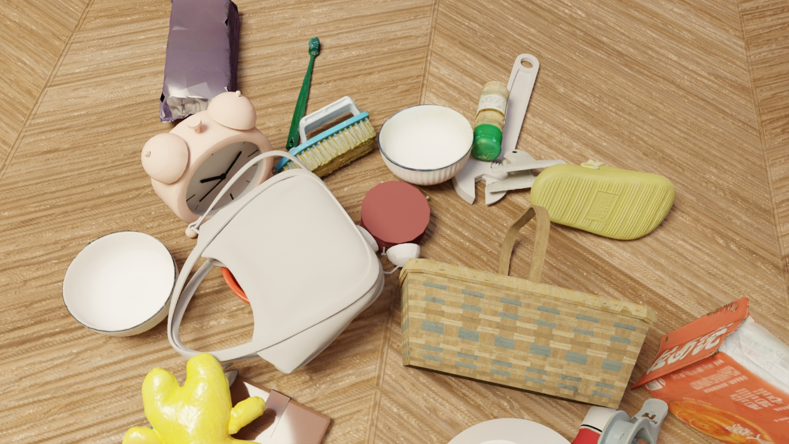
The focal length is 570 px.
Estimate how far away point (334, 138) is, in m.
0.70
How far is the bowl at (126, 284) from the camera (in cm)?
61.7
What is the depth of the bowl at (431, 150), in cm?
71.9
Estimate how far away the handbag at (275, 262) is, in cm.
59.7
